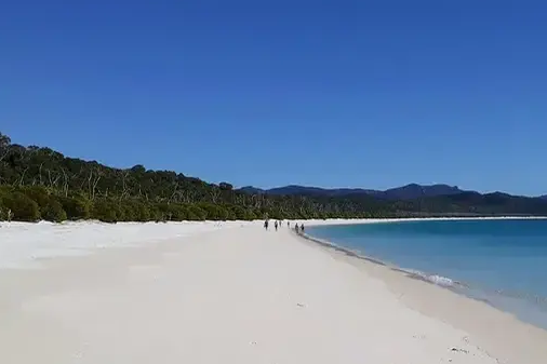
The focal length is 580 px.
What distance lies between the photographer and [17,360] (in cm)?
601

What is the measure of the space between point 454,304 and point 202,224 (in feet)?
210

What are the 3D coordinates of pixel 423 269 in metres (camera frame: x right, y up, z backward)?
(6.19, -3.62, -23.23)

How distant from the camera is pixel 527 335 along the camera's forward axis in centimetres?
969

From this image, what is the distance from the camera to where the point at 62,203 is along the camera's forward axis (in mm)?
52821

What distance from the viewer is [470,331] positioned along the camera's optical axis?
32.1 ft

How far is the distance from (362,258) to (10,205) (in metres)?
26.4

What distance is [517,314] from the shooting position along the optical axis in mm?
11993

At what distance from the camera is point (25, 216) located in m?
43.4

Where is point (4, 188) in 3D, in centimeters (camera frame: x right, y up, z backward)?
(-2107, -59, -4896)

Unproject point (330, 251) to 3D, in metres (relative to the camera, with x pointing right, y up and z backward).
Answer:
(3.42, -4.10, -33.91)

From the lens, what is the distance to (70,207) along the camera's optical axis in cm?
5384

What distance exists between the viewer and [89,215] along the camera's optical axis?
55.0 metres

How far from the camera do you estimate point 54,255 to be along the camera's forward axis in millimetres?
19213
